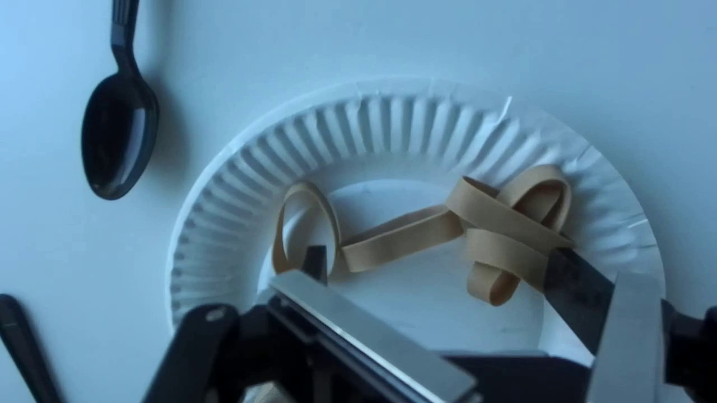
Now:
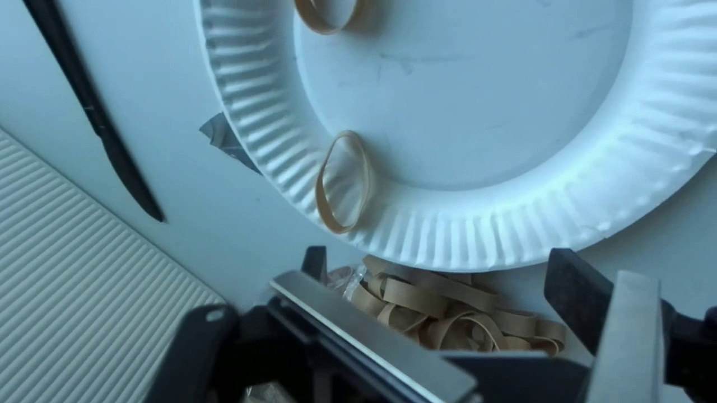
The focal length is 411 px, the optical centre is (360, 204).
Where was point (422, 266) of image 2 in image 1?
out of view
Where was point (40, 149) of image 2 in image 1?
out of view
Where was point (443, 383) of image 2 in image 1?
on the gripper
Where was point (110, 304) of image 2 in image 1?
out of view
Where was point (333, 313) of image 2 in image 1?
on the gripper
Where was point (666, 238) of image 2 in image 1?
out of view
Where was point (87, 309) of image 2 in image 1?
out of view
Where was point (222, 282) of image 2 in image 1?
out of view
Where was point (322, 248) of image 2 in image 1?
on the gripper
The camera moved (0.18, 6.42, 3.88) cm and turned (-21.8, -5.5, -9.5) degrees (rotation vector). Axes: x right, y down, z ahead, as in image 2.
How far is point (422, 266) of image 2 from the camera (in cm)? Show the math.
Match in image 1: out of view, so can't triangulate
Depth ≈ 22.6 cm
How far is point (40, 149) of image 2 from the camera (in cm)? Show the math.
Match in image 1: out of view, so can't triangulate
Depth ≈ 32.1 cm
